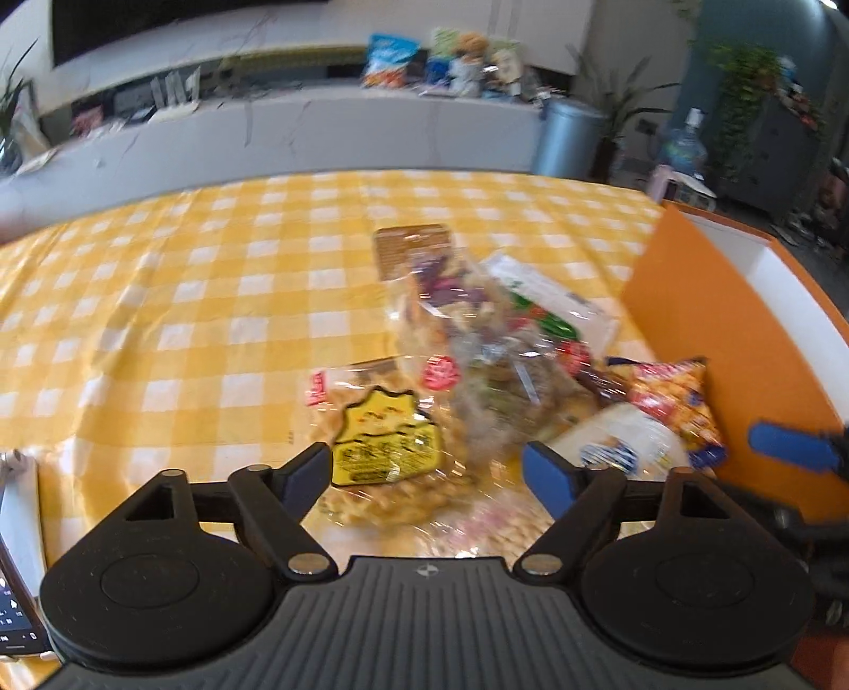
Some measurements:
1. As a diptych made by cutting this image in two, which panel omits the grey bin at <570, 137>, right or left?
left
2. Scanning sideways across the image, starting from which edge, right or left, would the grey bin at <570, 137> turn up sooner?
right
